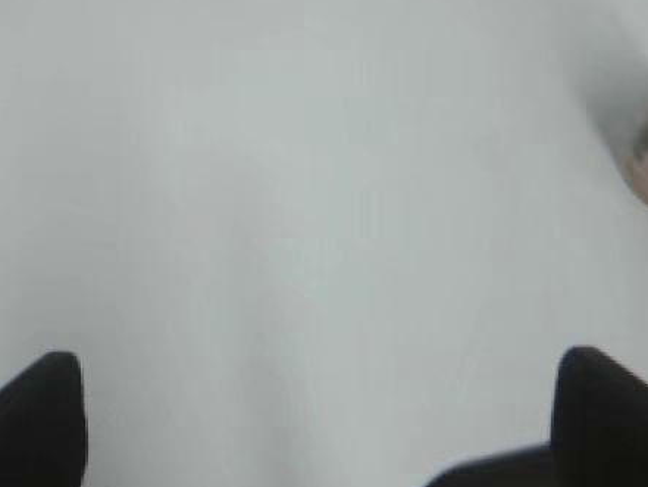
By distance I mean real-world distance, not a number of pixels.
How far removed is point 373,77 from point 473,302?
0.519 ft

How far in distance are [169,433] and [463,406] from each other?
143 millimetres

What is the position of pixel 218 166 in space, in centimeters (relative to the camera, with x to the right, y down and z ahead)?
(-6.1, -4.4, 41.5)

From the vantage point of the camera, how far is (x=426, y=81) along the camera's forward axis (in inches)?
18.04

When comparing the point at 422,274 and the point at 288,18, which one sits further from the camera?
the point at 288,18

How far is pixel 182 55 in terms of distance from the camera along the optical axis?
1.476 feet

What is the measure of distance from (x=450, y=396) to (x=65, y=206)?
227 mm

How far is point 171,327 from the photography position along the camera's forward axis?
1.212 feet

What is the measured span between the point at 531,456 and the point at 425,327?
3.06 inches

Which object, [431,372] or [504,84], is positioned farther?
[504,84]

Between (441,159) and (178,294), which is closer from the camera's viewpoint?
(178,294)

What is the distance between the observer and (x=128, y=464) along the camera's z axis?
337 millimetres

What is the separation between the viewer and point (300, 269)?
390 millimetres

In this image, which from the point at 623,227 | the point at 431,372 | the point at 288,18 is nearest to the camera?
the point at 431,372

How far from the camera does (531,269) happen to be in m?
0.41

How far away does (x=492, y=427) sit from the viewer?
0.37 meters

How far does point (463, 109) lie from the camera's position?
1.478ft

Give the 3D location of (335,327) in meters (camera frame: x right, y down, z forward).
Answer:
(0.006, 0.043, 0.377)

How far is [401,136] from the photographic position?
43.7 centimetres

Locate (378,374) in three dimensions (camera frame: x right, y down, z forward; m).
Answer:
(0.027, 0.065, 0.369)

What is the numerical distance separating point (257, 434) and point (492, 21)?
0.32m

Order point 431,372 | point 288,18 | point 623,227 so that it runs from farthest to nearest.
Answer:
point 288,18 → point 623,227 → point 431,372

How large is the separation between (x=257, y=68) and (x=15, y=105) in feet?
0.48
